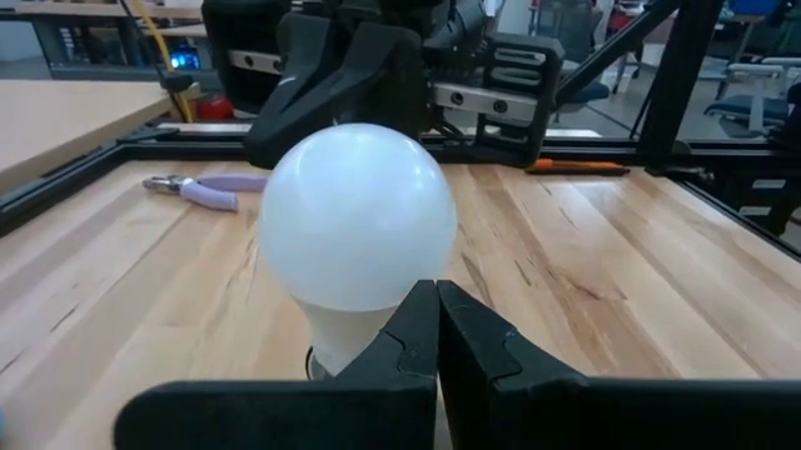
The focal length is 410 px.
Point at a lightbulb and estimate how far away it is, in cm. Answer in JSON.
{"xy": [357, 226], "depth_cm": 9.9}
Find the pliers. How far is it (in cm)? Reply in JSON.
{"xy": [209, 189], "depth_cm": 42.7}
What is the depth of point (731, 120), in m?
2.584
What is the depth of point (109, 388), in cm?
22.8
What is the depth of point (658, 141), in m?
0.546
